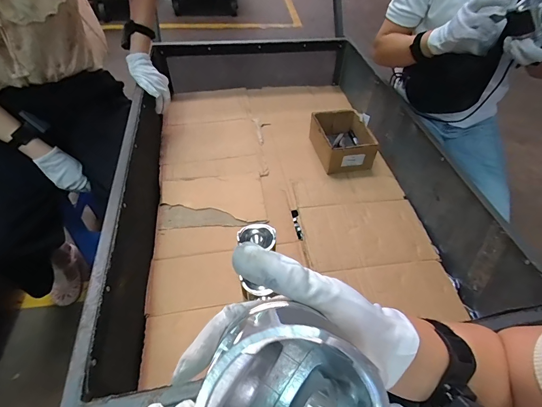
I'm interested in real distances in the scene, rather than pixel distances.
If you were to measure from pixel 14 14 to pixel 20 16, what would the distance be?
0.76 inches

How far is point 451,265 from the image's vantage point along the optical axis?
0.749 meters

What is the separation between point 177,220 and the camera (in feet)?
2.679

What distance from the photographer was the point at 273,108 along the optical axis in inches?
47.38

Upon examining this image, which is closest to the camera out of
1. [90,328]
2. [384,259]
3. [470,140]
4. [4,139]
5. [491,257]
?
[90,328]

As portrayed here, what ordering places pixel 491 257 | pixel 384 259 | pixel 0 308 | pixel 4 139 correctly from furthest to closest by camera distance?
pixel 0 308
pixel 4 139
pixel 384 259
pixel 491 257

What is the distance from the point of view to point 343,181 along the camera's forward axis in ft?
3.088

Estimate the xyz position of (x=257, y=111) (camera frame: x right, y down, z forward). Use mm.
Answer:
(-49, -348, 1199)

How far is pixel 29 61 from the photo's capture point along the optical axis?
76.6 centimetres

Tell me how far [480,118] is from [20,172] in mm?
1513

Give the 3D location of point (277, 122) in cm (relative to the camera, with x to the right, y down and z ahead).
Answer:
(2.7, -29.6, 116.2)

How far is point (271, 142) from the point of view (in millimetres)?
1065

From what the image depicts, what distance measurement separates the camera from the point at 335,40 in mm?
1272

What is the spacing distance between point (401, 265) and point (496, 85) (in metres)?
0.651

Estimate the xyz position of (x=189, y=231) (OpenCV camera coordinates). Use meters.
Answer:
(-0.200, 0.069, 0.795)

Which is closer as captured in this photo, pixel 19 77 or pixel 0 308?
pixel 19 77

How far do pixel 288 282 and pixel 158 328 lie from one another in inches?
21.08

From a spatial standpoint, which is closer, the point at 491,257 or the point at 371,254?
the point at 491,257

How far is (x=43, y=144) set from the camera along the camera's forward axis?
2.898 ft

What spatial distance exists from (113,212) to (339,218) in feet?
1.725

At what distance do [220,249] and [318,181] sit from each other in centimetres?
36.6

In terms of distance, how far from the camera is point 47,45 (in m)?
0.788

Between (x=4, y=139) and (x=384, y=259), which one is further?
(x=4, y=139)
